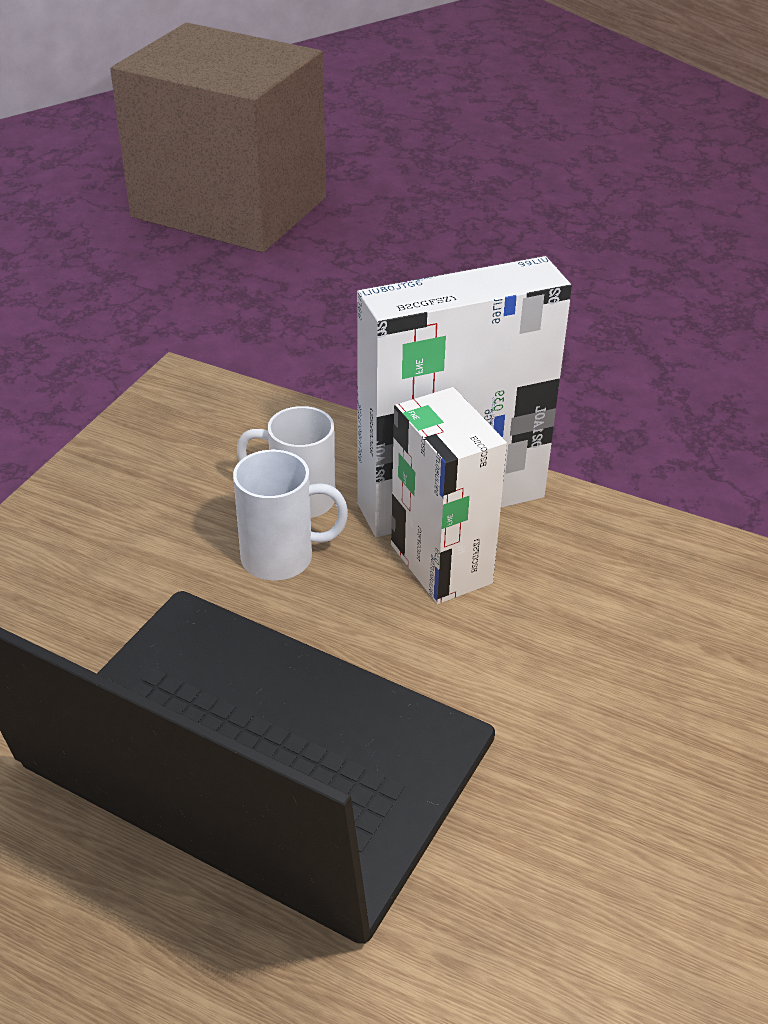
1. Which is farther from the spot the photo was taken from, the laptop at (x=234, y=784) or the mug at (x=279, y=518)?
the mug
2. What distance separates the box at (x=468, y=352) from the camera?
3.8 feet
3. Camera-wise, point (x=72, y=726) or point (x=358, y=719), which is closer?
point (x=72, y=726)
